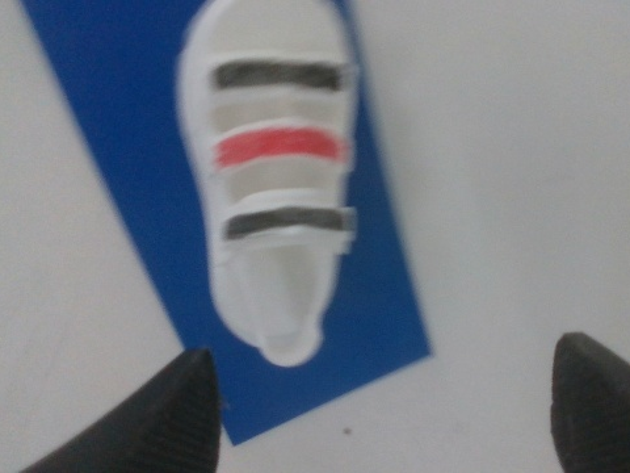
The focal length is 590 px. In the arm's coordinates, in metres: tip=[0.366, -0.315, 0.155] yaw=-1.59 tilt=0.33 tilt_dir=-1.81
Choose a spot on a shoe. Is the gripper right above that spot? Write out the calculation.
Shoe: at (277, 166)
Going straight down, the gripper lands at: (295, 218)
Error right in the picture ~ -0.003 m
Error up in the picture ~ 0.018 m
Picture right, in the arm's axes = (cos(yaw), sin(yaw)) = (cos(-1.59), sin(-1.59)) = (-0.019, -1.000)
Picture up, in the arm's axes = (-sin(yaw), cos(yaw)) = (1.000, -0.019)
Move = error right * picture right + error up * picture up = -0.003 * (-0.019, -1.000) + 0.018 * (1.000, -0.019) = (0.018, 0.003) m
New position = tip + move = (0.366, -0.315) + (0.018, 0.003) = (0.384, -0.312) m
Distance to move = sqrt(0.018**2 + 0.003**2) = 0.018 m
Lined up (within 0.02 m)? 0.018 < 0.02, so yes
